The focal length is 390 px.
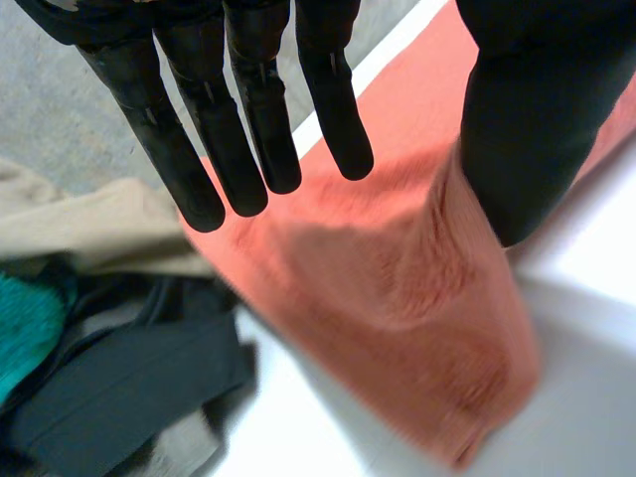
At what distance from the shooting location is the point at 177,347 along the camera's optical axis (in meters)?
0.20

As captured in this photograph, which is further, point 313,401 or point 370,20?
point 370,20

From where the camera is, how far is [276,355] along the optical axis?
0.21 metres

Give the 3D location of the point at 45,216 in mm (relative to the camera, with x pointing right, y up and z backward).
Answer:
(-155, 15, -218)

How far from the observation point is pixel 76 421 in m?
0.18

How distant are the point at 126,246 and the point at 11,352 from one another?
0.08 meters

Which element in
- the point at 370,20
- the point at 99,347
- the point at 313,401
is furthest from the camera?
the point at 370,20

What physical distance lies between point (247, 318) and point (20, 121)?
484 millimetres

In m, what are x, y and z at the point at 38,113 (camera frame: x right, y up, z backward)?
(-0.374, 0.171, -0.515)

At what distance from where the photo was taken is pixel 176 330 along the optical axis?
8.25 inches

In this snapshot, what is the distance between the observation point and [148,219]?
9.49 inches

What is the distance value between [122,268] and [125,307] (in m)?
0.02

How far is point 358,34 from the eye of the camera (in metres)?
0.66

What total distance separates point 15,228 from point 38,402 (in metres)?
0.09

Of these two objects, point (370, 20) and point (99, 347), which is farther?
point (370, 20)

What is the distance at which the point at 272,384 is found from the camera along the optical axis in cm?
19.4

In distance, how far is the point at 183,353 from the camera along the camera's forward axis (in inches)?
7.79
